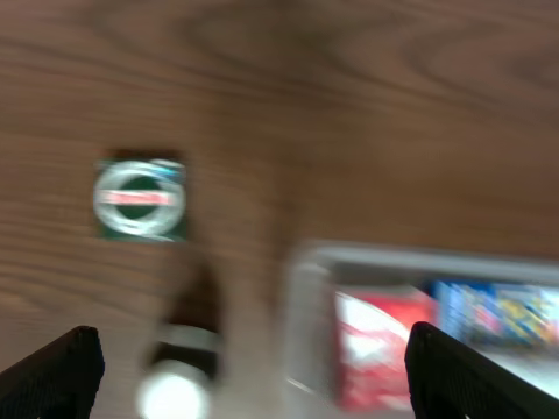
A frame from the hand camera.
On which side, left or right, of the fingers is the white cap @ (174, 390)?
Left.

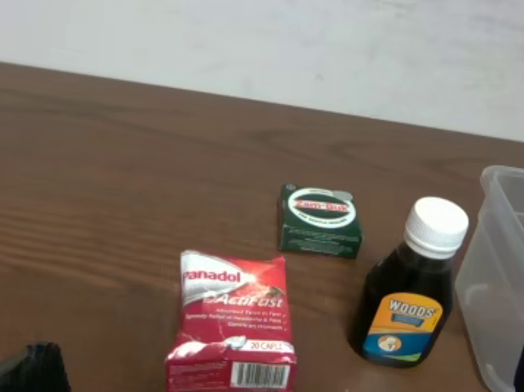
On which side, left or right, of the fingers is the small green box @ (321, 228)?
Right.

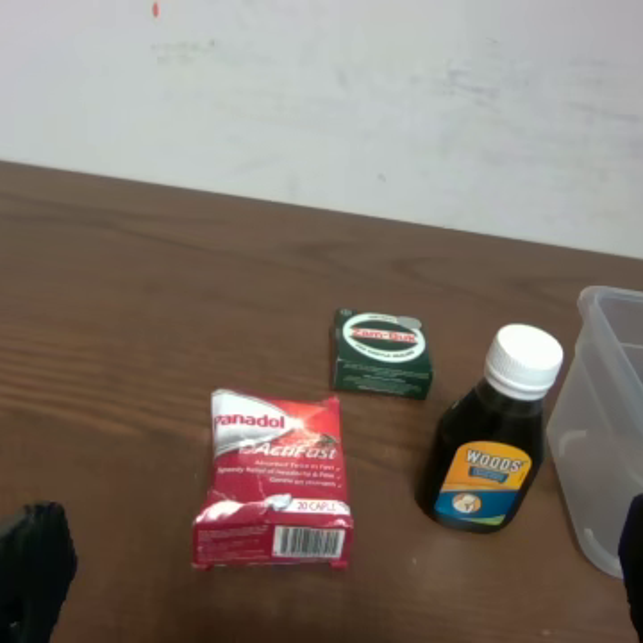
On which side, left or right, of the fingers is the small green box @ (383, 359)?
Right.

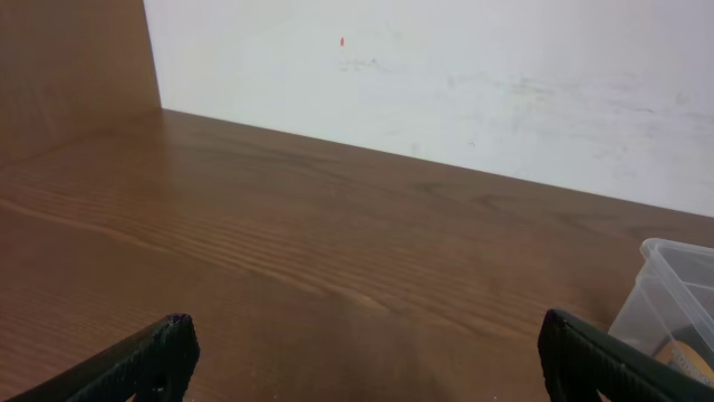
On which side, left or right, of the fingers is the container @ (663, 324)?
Right.

